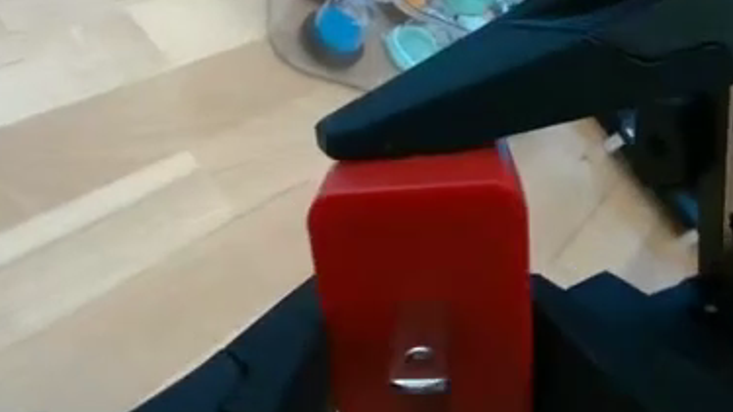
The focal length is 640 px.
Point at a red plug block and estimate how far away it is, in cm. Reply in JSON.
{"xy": [417, 219], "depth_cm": 8.0}
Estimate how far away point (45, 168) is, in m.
0.293
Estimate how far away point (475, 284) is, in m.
0.082
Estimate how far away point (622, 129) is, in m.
0.556
